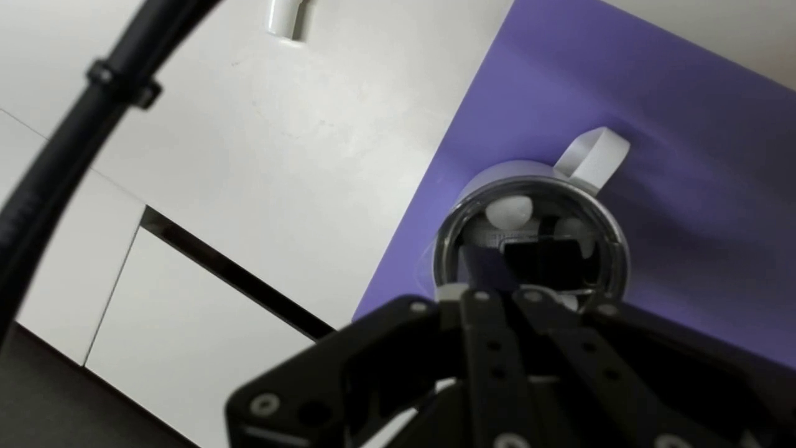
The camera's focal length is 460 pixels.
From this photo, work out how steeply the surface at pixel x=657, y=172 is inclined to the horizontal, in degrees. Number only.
1

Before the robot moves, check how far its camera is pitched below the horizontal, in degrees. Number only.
72

